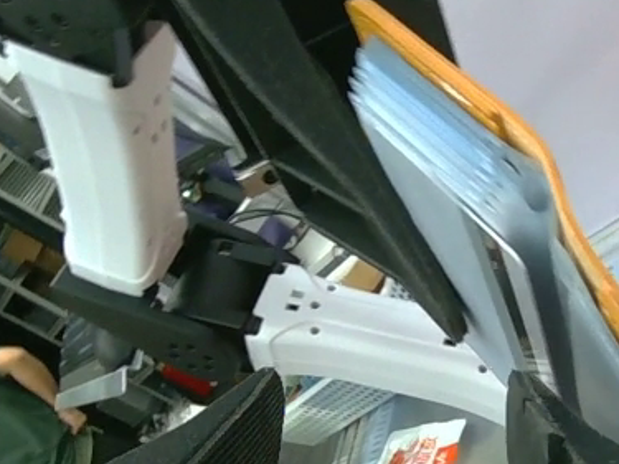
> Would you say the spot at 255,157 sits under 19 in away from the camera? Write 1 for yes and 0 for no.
1
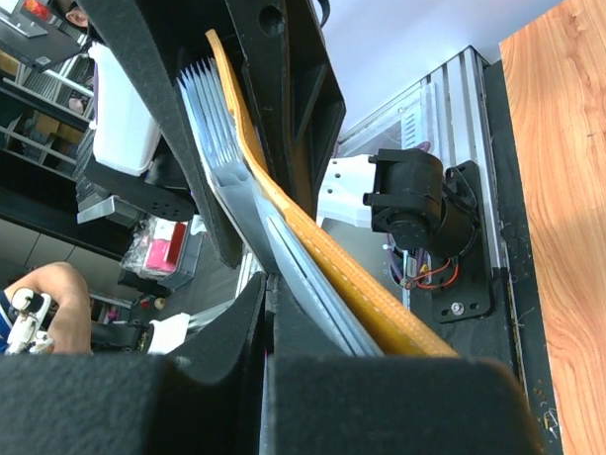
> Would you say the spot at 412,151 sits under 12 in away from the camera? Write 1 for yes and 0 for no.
0
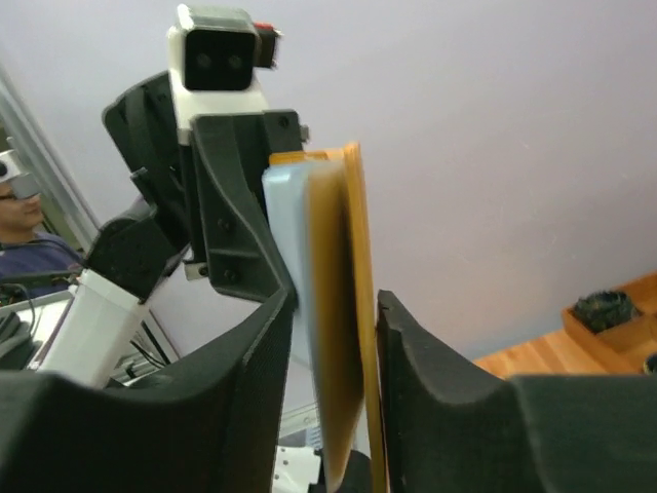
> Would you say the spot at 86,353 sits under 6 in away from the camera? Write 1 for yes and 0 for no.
0
